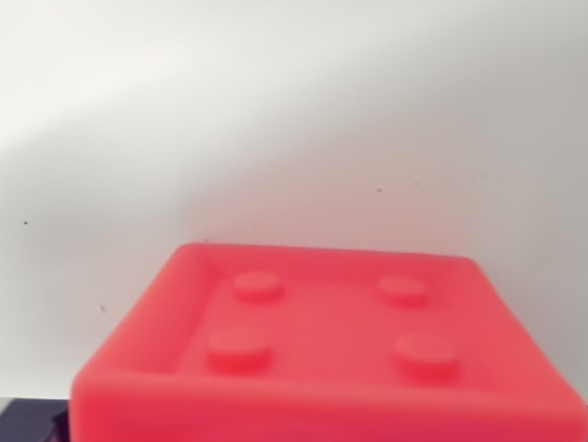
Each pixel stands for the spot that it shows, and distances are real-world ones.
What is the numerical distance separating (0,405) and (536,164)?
93mm

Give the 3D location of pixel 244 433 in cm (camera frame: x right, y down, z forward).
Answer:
(-0.5, 2.3, 6.8)

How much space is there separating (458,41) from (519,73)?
1.1 cm

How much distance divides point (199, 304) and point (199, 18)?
0.045 meters

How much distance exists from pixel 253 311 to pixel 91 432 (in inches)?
1.11

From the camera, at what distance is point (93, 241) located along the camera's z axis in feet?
0.369

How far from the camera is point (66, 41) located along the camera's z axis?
10.4cm

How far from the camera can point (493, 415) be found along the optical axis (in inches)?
2.61

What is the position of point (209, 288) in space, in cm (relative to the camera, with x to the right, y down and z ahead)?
(-1.3, 1.0, 9.7)

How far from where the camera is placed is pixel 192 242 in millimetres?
112

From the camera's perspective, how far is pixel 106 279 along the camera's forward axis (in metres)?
0.114

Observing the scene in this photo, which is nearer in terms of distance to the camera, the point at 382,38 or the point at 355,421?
the point at 355,421

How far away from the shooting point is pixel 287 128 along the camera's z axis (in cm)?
10.6

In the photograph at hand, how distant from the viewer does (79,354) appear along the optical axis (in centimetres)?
11.8

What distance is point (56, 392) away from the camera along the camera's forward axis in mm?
120

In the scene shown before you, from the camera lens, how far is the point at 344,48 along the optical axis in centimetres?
10.2

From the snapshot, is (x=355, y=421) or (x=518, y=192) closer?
(x=355, y=421)

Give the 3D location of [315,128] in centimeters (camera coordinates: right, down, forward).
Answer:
(0.4, -1.5, 10.6)
